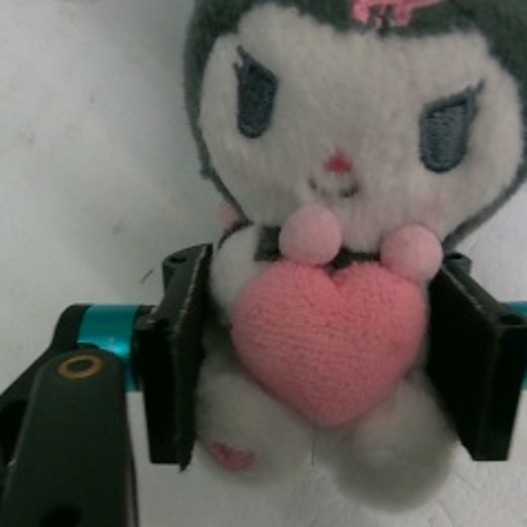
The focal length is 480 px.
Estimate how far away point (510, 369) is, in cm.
7.0
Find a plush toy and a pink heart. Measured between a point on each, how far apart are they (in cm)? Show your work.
Plush toy: at (369, 104), depth ≈ 6.7 cm
Pink heart: at (328, 330), depth ≈ 6.6 cm
Gap in the image plane ≈ 3.2 cm
Depth gap = 6.7 − 6.6 = 0.1 cm
Distance = √(gap in the image plane² + depth gap²) = √(3.2² + 0.1²) = 3.2 cm
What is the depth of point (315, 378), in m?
0.067
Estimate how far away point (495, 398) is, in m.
0.072
